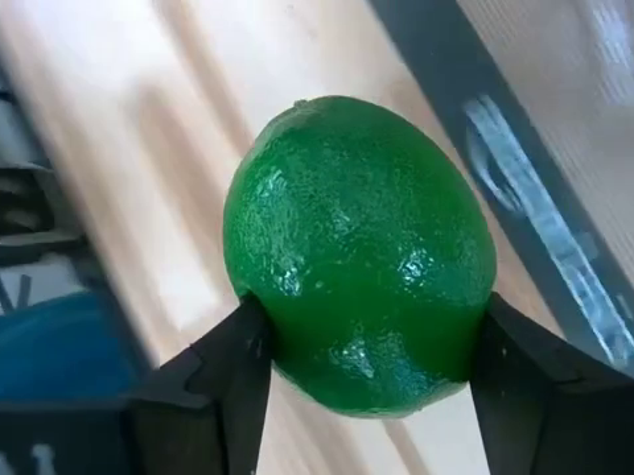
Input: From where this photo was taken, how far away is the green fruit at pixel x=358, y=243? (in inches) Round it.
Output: approx. 4 inches
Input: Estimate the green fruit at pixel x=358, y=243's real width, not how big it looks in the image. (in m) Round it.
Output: approx. 0.05 meters
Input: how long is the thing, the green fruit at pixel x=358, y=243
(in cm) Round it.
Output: approx. 8 centimeters
